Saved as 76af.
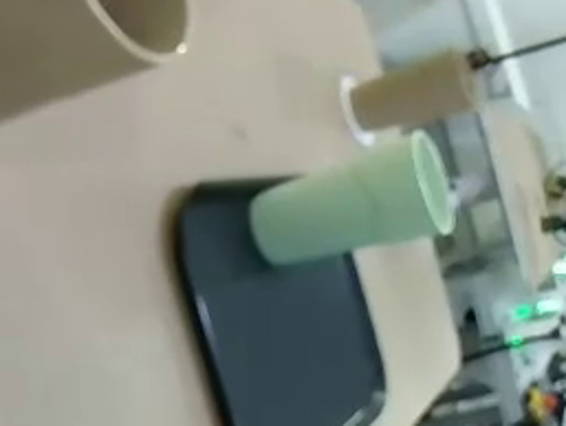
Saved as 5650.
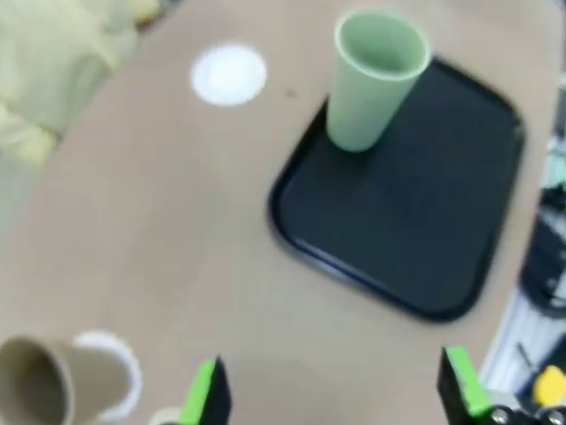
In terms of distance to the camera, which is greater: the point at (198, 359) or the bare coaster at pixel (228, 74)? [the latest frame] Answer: the bare coaster at pixel (228, 74)
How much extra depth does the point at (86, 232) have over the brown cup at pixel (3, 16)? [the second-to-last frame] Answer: 206 millimetres
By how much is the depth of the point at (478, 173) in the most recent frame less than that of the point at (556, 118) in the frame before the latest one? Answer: 4210 millimetres
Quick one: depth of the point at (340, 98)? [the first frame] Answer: 1031 millimetres
